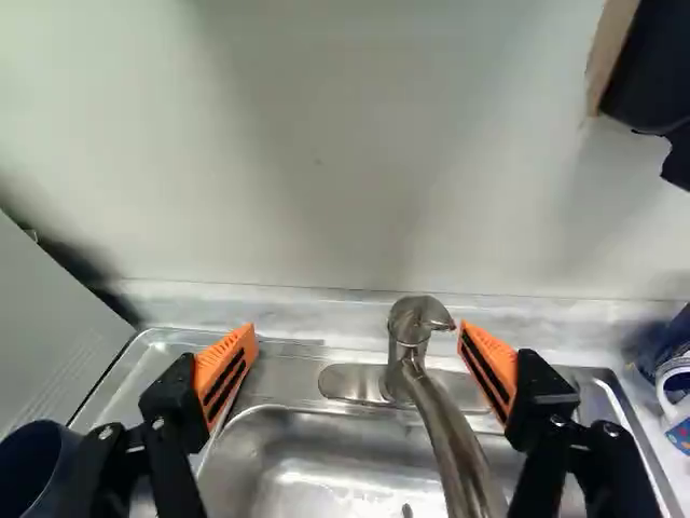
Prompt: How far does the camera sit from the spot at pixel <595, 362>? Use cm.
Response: 39.0

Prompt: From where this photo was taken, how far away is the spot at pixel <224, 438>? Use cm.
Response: 36.4

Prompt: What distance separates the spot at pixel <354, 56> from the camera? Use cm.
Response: 20.8

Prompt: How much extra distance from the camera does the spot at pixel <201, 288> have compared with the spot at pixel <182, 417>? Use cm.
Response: 33.7

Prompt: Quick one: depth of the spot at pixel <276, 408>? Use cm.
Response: 39.0

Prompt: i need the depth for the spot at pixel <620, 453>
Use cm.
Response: 8.9

